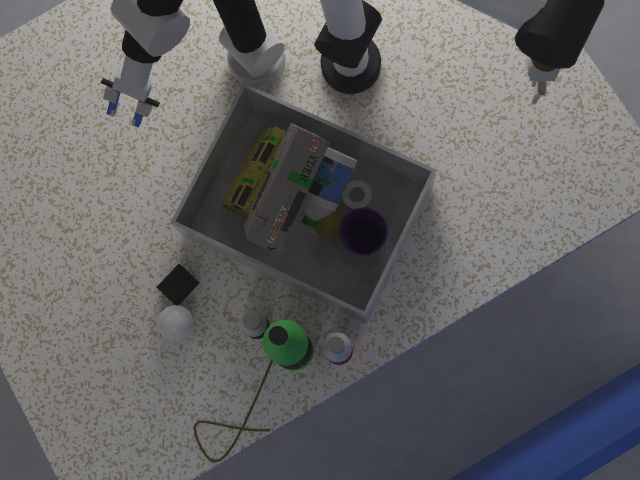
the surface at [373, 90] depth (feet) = 6.4
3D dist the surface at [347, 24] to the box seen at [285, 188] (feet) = 1.0
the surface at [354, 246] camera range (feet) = 6.2
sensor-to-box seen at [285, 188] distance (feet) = 5.5
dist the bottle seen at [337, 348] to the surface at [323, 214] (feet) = 0.8
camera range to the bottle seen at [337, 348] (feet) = 5.6
